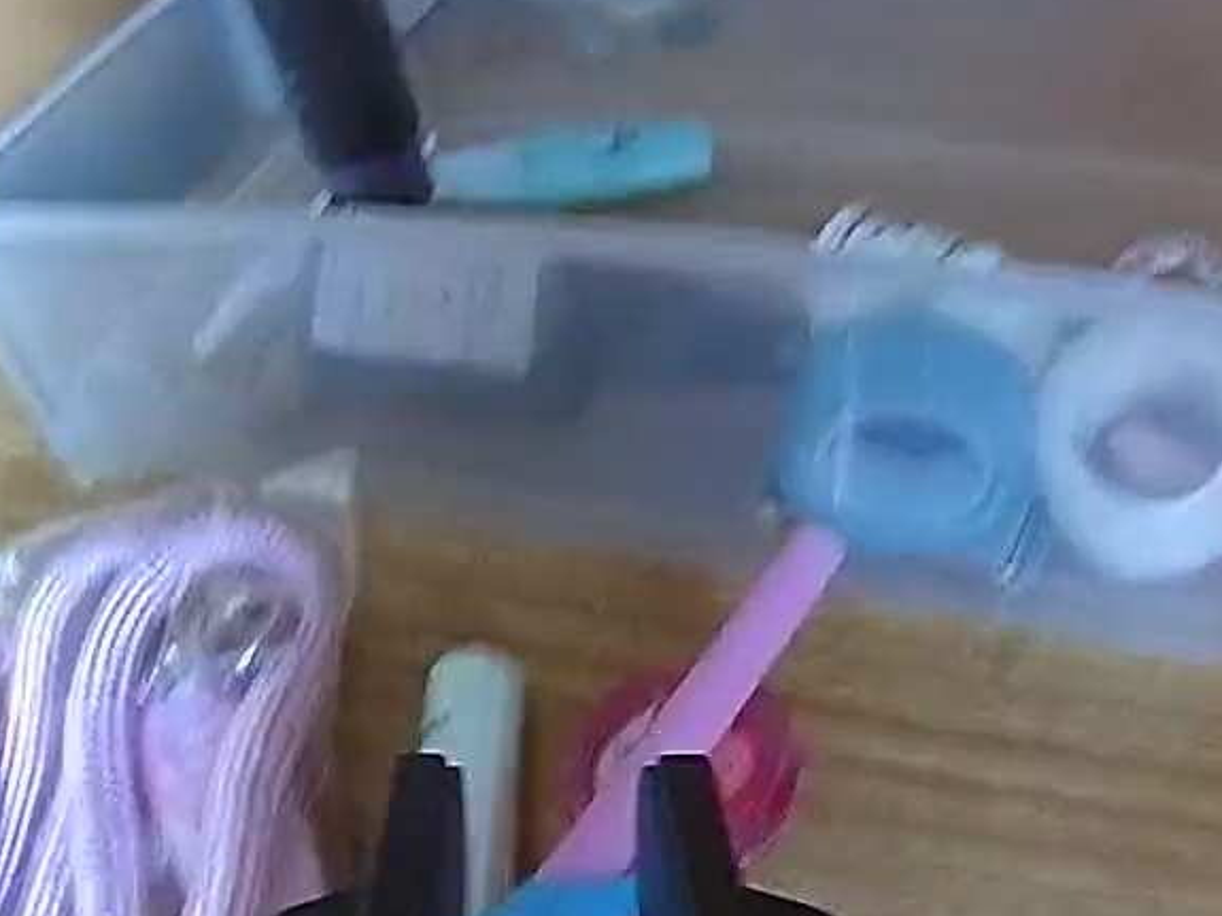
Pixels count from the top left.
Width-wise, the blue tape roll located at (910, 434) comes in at 4 cm.
